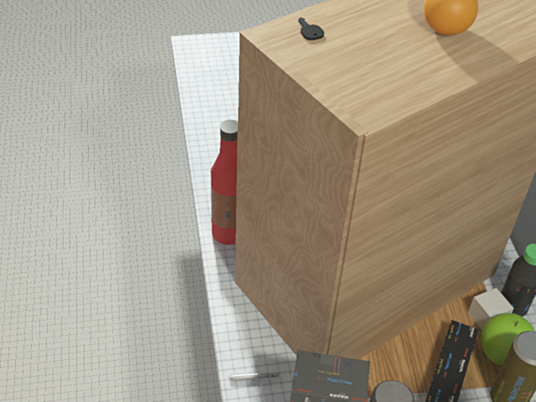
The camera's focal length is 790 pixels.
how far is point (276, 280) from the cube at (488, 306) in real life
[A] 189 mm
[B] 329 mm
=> B
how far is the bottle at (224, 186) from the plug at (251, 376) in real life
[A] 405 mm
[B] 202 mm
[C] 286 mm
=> C
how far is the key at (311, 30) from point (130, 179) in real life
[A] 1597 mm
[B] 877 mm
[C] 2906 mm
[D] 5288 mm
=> A
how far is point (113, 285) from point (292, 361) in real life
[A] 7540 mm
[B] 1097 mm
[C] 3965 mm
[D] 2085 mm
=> B
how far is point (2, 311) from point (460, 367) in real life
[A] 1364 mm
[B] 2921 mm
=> A
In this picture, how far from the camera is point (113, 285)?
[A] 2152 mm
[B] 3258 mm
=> A
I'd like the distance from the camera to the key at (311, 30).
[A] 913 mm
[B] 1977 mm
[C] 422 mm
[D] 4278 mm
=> A
